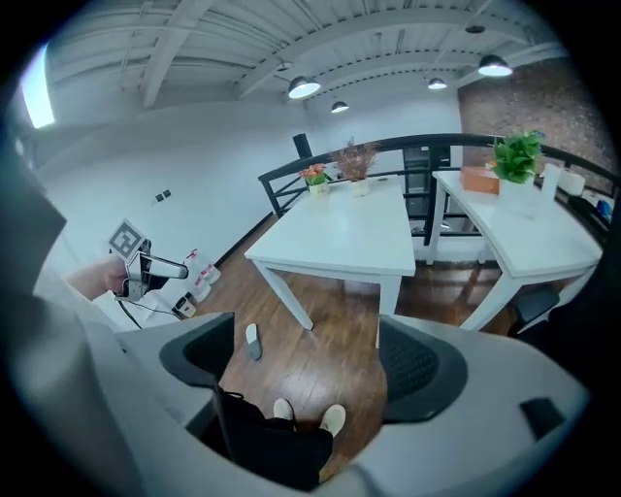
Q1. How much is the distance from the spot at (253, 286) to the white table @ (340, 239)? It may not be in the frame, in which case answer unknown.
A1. roughly 61 in

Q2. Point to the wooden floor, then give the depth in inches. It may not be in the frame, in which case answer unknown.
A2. (319, 334), 40 in

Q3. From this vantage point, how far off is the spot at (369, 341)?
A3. roughly 34 in

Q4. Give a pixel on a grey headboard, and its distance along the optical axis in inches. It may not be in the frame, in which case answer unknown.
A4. unknown

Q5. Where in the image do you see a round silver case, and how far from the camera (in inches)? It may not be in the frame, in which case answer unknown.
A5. unknown

